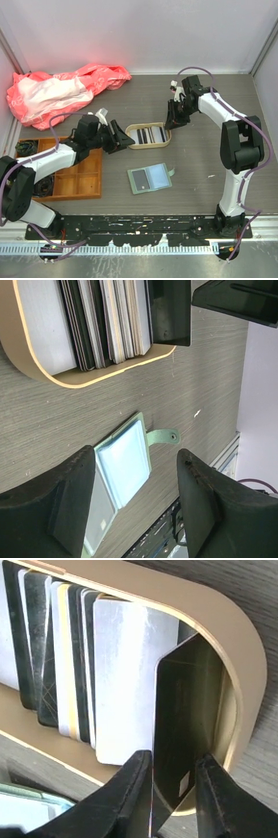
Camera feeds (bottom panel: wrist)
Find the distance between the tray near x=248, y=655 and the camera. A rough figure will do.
roughly 16 cm
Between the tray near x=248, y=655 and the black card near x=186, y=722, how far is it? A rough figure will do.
roughly 4 cm
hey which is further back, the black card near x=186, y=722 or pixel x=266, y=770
pixel x=266, y=770
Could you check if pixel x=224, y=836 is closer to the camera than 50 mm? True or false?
false
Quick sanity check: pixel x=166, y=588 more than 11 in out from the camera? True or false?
false
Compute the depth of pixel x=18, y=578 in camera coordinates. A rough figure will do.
roughly 20 cm
